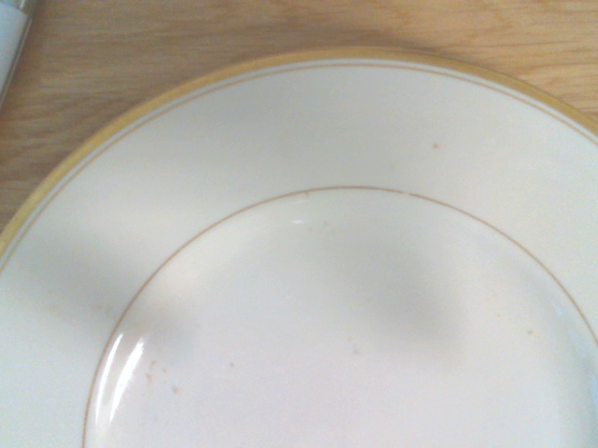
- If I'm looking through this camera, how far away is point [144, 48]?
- The depth is 203 millimetres.
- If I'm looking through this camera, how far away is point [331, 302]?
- The depth is 192 millimetres.
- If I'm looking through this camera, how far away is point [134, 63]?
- The depth is 203 millimetres.
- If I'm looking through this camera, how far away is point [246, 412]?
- The depth is 192 millimetres.
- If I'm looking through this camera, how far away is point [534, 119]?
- The depth is 174 millimetres.
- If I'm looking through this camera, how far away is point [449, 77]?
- The depth is 174 millimetres.
